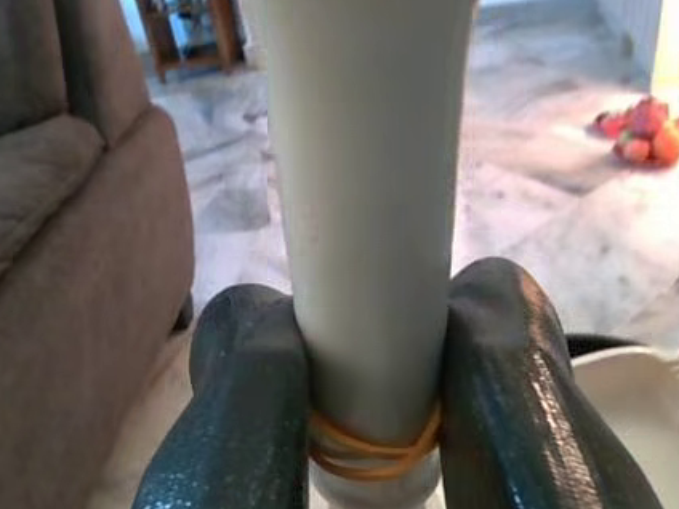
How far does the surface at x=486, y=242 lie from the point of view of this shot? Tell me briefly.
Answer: Along the camera's viewing axis, the surface at x=486, y=242 is 1520 mm out.
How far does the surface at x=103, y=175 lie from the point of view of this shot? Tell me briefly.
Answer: Along the camera's viewing axis, the surface at x=103, y=175 is 976 mm out.
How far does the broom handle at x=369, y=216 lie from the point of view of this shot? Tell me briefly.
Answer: Along the camera's viewing axis, the broom handle at x=369, y=216 is 70 mm out.
